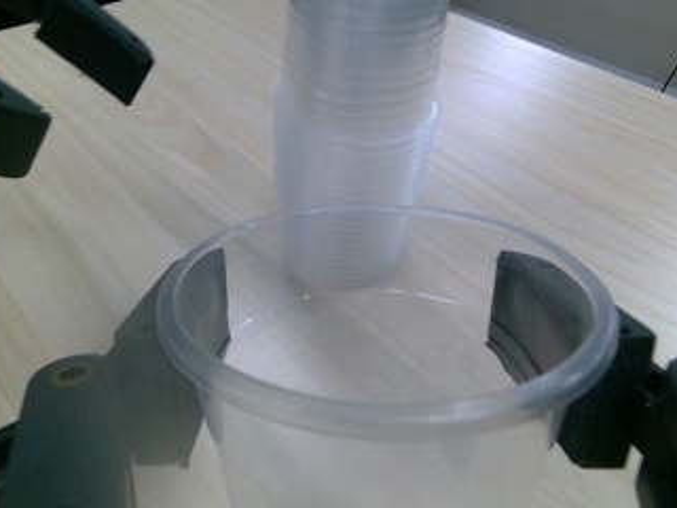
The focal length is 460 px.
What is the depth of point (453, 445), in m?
0.064
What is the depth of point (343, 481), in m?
0.068
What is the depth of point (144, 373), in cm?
7.3
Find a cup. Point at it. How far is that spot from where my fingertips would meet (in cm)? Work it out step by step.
Where the fingertips would meet: at (355, 280), depth ~ 11.2 cm
Cup: at (458, 386), depth ~ 18.5 cm
Ahead = object depth - fingertip depth = 18.5 - 11.2 = 7.3 cm
Right of the fingertips ~ 4.7 cm
Down from the fingertips ~ 4.7 cm
Distance = sqrt(ahead**2 + right**2 + down**2) = sqrt(7.3**2 + 4.7**2 + 4.7**2) = 9.9 cm
